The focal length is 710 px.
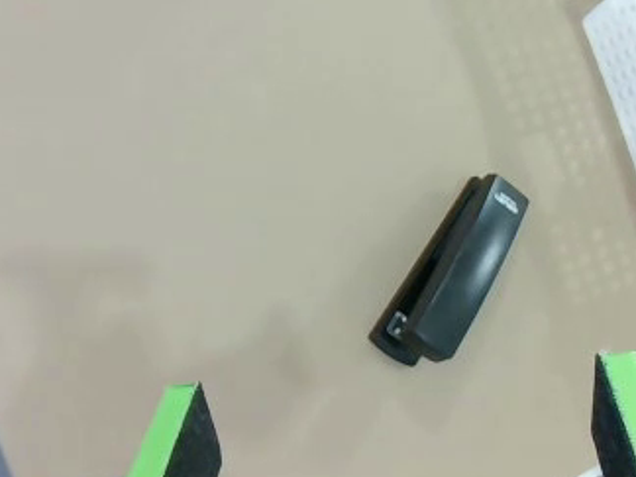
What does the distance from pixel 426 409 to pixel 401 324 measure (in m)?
0.057

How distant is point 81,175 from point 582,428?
13.80 inches

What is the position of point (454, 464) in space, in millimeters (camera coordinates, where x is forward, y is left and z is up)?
(418, -83, -139)

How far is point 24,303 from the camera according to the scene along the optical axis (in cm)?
36.8

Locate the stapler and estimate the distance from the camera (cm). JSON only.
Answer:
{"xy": [452, 271], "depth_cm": 37.8}

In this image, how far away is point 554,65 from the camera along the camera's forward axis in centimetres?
45.4

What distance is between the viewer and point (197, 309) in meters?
0.390

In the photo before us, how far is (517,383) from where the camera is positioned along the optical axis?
43.1 centimetres

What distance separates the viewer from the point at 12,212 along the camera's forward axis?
0.370 metres

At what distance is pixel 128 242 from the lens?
0.384 m

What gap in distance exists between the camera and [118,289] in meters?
0.381

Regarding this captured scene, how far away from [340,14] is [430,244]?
15.0cm

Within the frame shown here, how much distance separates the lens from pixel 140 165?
388 millimetres

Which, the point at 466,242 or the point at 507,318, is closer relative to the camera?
the point at 466,242

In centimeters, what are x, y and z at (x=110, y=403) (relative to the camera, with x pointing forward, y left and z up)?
(37.5, 11.4, -9.2)

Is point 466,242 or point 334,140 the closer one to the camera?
point 466,242

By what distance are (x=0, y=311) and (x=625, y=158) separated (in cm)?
41.1

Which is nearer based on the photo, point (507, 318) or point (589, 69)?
point (507, 318)
